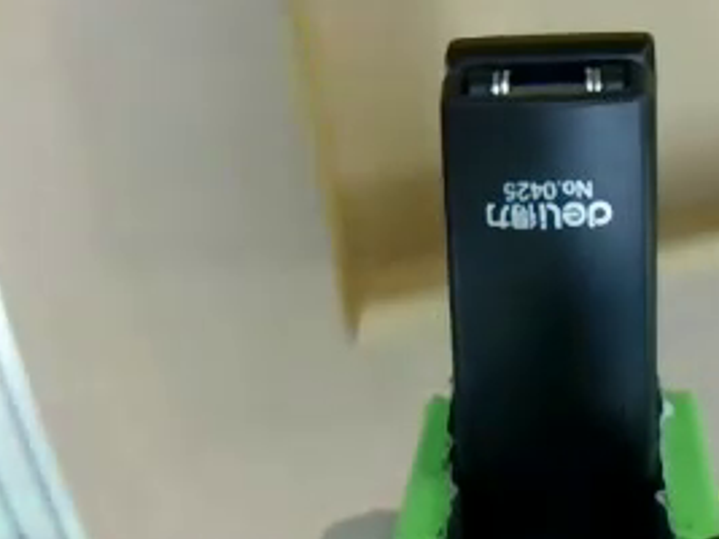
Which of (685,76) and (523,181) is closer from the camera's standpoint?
(523,181)

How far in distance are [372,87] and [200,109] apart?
0.071 meters

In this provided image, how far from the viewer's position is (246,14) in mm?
382

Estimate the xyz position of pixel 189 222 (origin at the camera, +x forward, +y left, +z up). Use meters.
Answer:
(0.403, 0.071, 0.019)

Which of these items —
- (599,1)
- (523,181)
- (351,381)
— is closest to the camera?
(523,181)

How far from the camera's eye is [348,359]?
1.373ft

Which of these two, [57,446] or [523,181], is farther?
[57,446]

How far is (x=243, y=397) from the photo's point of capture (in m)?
0.423

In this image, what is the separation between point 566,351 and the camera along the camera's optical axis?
12.1 cm

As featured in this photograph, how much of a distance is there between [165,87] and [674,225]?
0.690 ft

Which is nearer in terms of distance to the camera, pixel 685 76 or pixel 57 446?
pixel 685 76

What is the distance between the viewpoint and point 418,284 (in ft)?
1.076

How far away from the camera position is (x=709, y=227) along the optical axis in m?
0.334

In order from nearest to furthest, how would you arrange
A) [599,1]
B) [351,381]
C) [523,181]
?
[523,181] → [599,1] → [351,381]

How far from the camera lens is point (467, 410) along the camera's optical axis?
12.6 cm

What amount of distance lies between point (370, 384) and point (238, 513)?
0.289ft

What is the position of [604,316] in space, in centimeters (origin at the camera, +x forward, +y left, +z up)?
(11.9, -3.0, -0.6)

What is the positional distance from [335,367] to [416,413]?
41 mm

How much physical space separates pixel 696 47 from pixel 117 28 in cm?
24.0

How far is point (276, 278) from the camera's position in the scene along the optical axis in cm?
40.9

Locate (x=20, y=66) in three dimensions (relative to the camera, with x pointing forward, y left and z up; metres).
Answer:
(0.387, 0.144, 0.081)

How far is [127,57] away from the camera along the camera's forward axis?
0.386 meters
